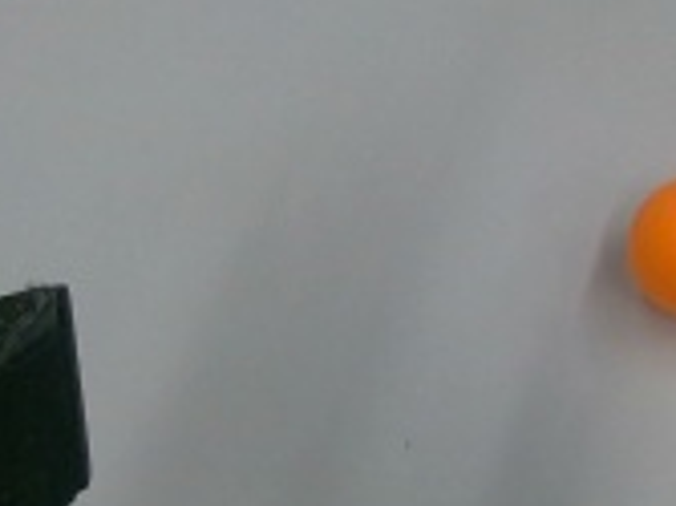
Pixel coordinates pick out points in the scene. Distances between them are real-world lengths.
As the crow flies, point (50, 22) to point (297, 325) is 19 cm.
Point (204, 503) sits 27 cm from the camera.
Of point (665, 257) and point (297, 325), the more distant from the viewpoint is point (297, 325).
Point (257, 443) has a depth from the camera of 28 cm.
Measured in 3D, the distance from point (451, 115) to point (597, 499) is 14 cm.
